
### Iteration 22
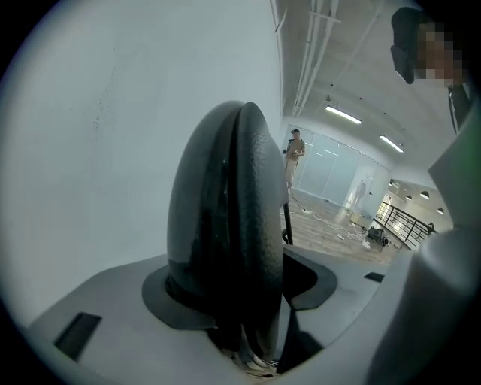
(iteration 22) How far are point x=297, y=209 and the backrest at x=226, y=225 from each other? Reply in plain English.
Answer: roughly 94.5 inches

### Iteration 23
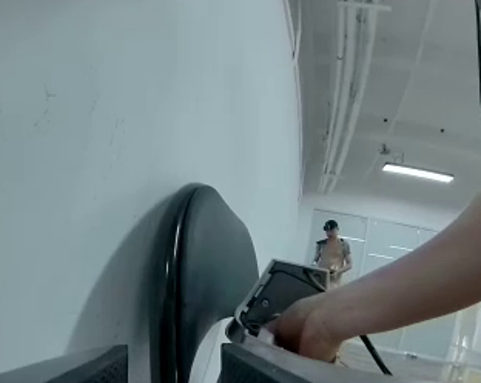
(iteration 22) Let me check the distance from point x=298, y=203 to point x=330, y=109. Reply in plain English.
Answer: 111.2 inches or so.
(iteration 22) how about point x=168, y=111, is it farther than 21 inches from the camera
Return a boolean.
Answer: false
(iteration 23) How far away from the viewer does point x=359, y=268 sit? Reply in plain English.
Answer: Somewhere near 153.9 inches.
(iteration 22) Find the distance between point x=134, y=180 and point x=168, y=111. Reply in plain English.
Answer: They're about 7.4 inches apart.
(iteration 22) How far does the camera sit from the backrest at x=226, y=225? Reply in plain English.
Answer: 2.7 inches or so.
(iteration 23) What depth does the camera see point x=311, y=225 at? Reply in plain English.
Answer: About 171.5 inches from the camera.
